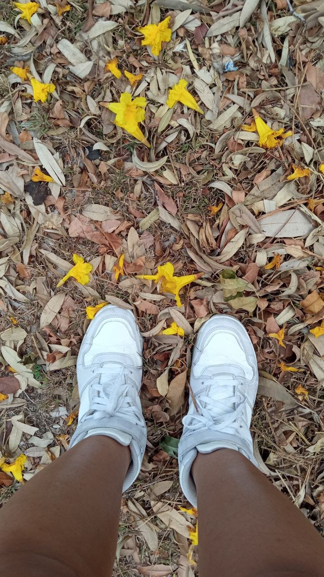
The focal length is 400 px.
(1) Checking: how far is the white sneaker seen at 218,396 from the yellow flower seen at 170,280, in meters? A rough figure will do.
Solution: Approximately 0.18 m.
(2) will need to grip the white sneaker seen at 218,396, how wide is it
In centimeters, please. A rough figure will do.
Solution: Approximately 9 cm.
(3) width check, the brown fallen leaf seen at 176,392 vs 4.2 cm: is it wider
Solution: No.
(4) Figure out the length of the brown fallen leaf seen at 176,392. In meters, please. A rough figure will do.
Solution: Approximately 0.07 m.
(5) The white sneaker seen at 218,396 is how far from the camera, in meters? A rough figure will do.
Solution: Approximately 0.56 m.
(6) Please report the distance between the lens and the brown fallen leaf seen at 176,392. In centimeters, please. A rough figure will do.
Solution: Approximately 57 cm.
